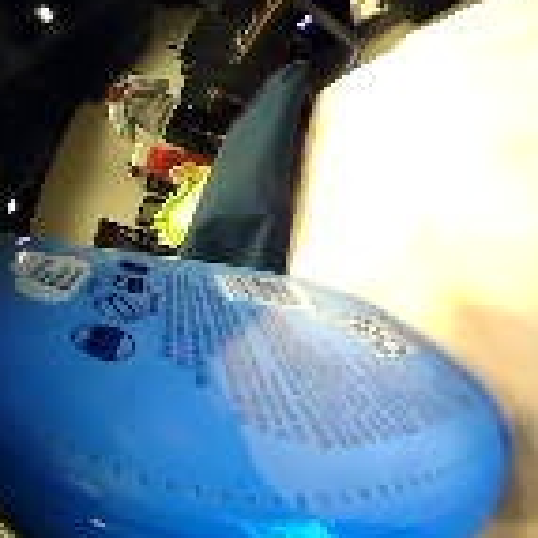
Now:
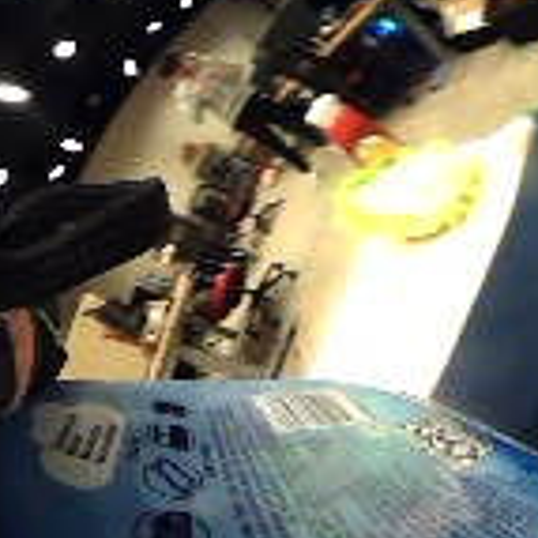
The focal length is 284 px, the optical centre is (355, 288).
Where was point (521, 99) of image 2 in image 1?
hidden
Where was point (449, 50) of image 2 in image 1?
[359, 39]
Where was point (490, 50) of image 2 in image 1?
[394, 32]
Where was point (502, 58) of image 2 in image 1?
[401, 41]
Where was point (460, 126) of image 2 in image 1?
hidden
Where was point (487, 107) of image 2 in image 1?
hidden
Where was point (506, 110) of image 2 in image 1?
hidden
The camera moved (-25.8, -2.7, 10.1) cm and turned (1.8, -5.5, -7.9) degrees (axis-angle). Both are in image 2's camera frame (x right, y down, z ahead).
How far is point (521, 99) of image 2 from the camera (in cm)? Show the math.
Match in image 1: hidden, so can't triangulate
Depth by eye ≈ 104.8 cm
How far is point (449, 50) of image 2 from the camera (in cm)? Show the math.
Match in image 1: (359, 39)
Lens distortion: too large to triangulate
Depth by eye ≈ 167.3 cm
